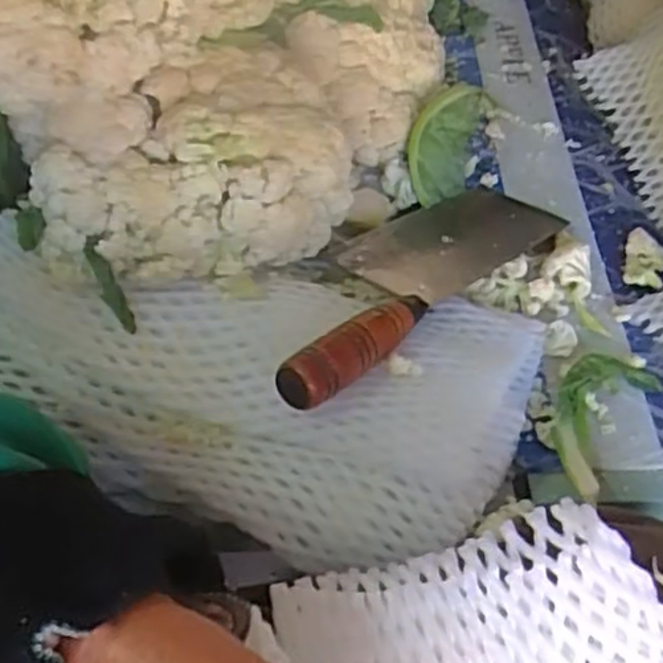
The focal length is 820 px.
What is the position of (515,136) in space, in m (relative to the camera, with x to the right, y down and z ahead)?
(0.152, -0.161, 0.662)

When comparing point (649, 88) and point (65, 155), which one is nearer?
point (65, 155)

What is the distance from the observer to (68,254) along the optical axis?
42.8 centimetres

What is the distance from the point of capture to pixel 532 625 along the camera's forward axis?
297 millimetres

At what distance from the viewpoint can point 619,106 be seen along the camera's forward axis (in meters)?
0.631

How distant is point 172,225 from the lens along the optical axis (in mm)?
432

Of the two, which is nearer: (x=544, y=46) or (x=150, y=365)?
(x=150, y=365)

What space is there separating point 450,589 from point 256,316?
7.99 inches

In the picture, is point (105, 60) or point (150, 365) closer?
point (105, 60)

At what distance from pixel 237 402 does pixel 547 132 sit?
15.14 inches

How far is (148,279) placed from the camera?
451 mm

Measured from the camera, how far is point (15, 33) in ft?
1.189

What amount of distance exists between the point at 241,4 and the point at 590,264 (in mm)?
287

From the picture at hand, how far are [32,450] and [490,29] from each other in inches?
25.17

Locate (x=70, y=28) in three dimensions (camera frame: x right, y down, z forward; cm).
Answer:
(-11.4, -13.3, 36.7)

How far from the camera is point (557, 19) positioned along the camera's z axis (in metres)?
0.772

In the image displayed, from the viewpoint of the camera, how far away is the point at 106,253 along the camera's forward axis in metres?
0.432

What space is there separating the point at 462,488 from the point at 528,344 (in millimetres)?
115

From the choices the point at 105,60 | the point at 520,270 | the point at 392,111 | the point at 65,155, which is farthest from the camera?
the point at 392,111

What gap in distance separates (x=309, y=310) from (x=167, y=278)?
0.257 feet

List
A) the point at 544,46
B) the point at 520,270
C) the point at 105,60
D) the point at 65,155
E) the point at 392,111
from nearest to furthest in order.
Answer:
the point at 105,60
the point at 65,155
the point at 520,270
the point at 392,111
the point at 544,46

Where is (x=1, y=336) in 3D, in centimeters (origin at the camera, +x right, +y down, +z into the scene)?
(-16.9, 0.2, 44.3)

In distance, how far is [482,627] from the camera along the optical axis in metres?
0.301
